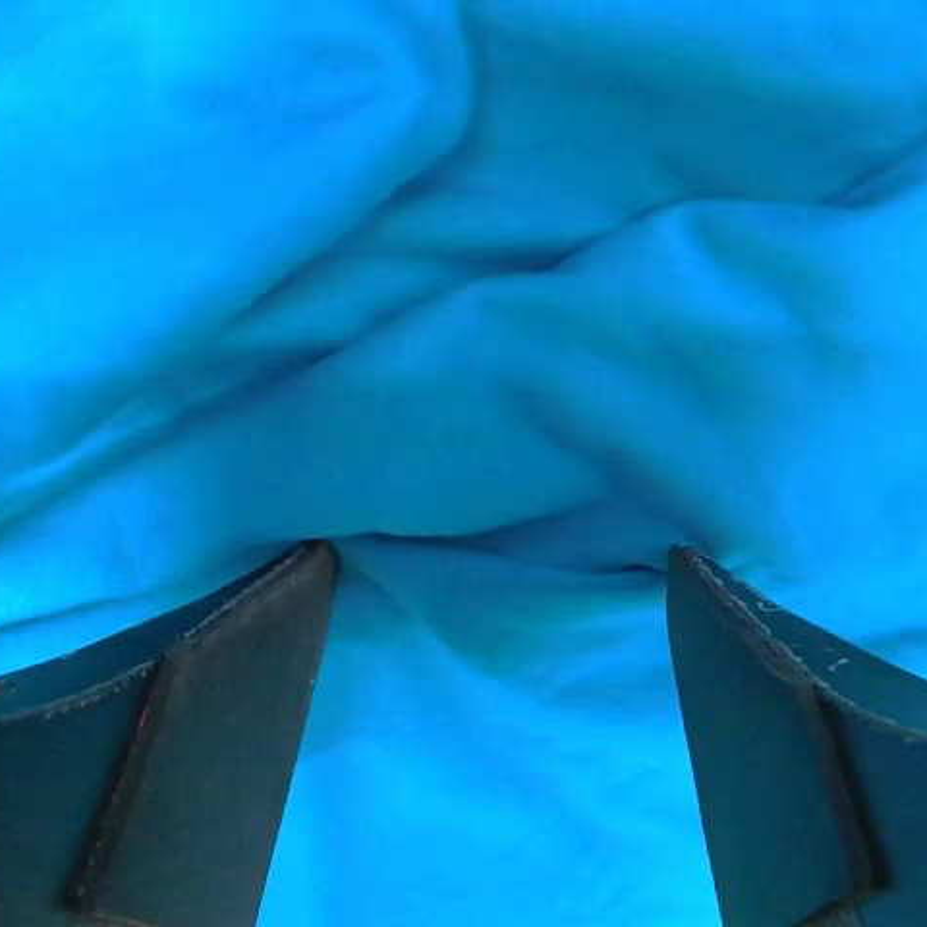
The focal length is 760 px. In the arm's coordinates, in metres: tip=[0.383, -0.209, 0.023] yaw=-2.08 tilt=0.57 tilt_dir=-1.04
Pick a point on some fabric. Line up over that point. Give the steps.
Fabric: at (510, 298)
Spot straight below the gripper: (496, 558)
Gap right in the image ≈ 0.003 m
Gap up in the image ≈ 0.051 m
Image right, in the arm's axes = (cos(yaw), sin(yaw)) = (cos(-2.08), sin(-2.08)) = (-0.487, -0.873)
Image up, in the arm's axes = (-sin(yaw), cos(yaw)) = (0.873, -0.487)
Move = gap right × image right + gap up × image up = 0.003 × (-0.487, -0.873) + 0.051 × (0.873, -0.487) = (0.043, -0.027) m
Target = tip + move = (0.383, -0.209) + (0.043, -0.027) = (0.426, -0.236) m
Distance to move = √(0.043² + (-0.027)²) = 0.051 m
Already lined up (within 0.02 m)? 0.051 ≥ 0.02, so no
